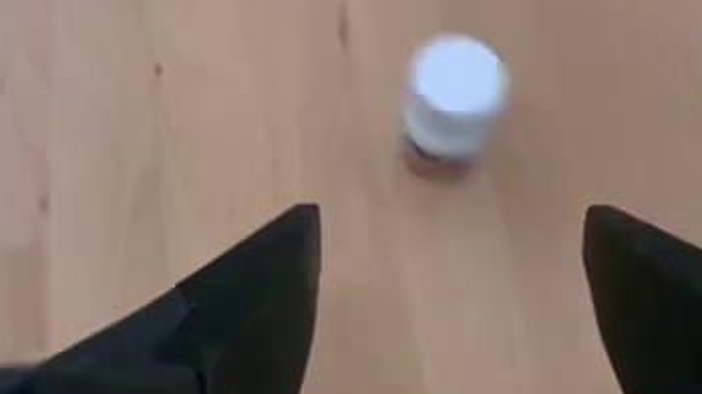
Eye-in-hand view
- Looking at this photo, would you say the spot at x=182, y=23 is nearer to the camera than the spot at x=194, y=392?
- No.
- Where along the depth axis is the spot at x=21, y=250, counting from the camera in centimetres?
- 28.0 cm.
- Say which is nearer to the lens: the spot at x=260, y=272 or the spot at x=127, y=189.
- The spot at x=260, y=272.
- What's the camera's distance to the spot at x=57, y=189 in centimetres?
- 28.9 cm.
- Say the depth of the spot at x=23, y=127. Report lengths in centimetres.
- 29.9 cm.
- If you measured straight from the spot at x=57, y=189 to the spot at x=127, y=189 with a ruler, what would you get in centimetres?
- 3.0 cm.
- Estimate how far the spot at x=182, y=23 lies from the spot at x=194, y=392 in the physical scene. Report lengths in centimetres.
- 28.4 cm.
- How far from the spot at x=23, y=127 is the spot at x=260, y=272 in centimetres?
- 25.8 cm.
